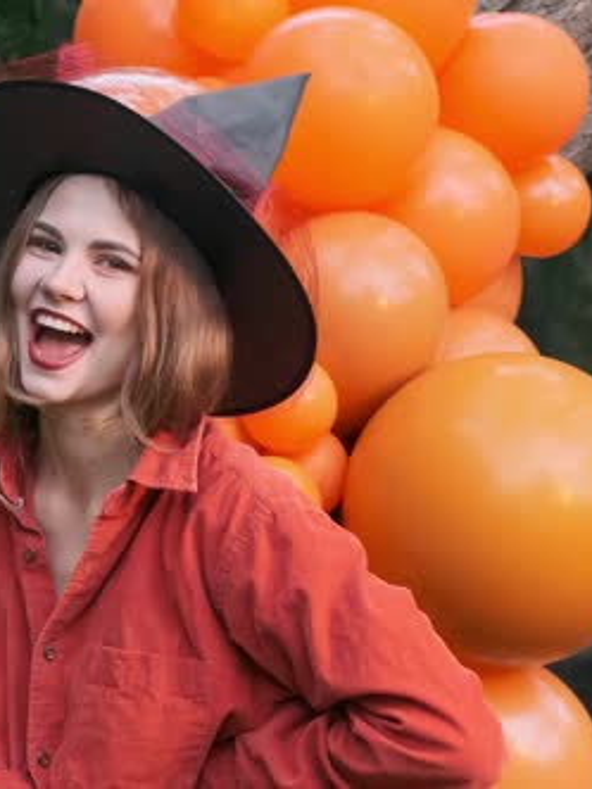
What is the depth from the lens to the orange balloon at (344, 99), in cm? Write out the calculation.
Edges: (341, 7), (341, 210)
True span parallel to the image plane ≈ 29.4 cm
Apparent span = 210 − 7 = 203 px
Focal length ≈ 1870 px
Depth = focal length × true span / apparent span = 1870 × 29.4 / 203 = 270.8 cm
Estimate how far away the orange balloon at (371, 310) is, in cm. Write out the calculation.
Edges: (317, 216), (356, 431)
True span parallel to the image plane ≈ 31.8 cm
Apparent span = √((356 − 317)² + (431 − 216)²) = 219 px
Depth = focal length × true span / apparent span = 1870 × 31.8 / 219 = 271.5 cm
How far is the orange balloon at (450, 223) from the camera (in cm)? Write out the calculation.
Edges: (422, 154), (505, 267)
True span parallel to the image plane ≈ 21.5 cm
Apparent span = √((505 − 422)² + (267 − 154)²) = 140 px
Depth = focal length × true span / apparent span = 1870 × 21.5 / 140 = 287.2 cm
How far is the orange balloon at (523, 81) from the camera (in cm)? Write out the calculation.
Edges: (514, 12), (514, 168)
True span parallel to the image plane ≈ 24.8 cm
Apparent span = 168 − 12 = 156 px
Depth = focal length × true span / apparent span = 1870 × 24.8 / 156 = 297.3 cm
